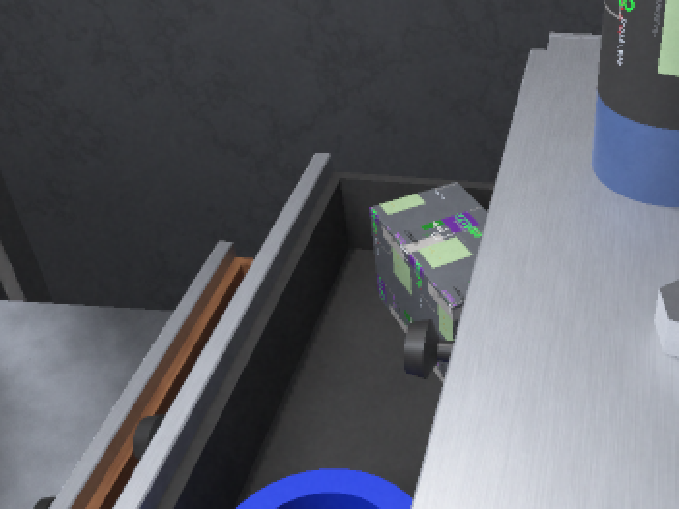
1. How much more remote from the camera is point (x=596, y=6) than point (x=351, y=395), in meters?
0.169 m
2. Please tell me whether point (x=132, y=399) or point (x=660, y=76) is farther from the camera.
point (x=132, y=399)
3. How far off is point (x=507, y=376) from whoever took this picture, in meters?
0.332 m
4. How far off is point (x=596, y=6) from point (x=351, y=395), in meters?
0.394 m
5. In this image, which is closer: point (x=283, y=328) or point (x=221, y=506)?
point (x=221, y=506)
